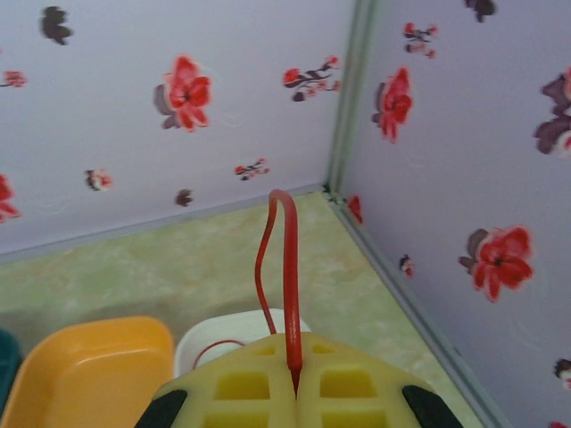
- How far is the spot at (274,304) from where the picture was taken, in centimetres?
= 52.4
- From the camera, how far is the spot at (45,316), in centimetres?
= 49.1
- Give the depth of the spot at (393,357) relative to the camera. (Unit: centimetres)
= 47.4
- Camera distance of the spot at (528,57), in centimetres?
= 34.3
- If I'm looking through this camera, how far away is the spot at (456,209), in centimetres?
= 47.6
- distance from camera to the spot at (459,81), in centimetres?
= 42.3
